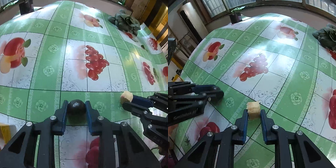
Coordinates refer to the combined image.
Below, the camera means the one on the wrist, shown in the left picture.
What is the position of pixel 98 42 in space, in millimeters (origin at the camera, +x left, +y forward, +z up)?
(-45, 201, 116)

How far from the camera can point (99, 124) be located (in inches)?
2.92

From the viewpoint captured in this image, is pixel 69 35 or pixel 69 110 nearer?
pixel 69 110

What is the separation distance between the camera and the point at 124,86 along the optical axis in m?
0.163

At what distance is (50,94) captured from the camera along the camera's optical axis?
0.128 meters

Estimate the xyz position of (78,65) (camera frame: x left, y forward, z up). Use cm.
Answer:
(1.1, 15.8, 3.7)

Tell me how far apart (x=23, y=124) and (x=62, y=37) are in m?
0.216

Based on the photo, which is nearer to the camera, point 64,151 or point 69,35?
point 64,151

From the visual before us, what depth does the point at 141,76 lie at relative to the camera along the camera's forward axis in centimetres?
19.3

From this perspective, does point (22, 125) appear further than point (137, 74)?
No

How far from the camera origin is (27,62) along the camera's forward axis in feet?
0.428

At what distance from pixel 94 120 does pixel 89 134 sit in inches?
2.35

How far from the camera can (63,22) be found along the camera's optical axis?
0.592ft

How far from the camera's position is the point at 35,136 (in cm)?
5.8

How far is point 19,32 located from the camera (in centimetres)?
11.8

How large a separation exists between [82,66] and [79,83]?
3.8cm

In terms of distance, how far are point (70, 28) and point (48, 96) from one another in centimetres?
19.8
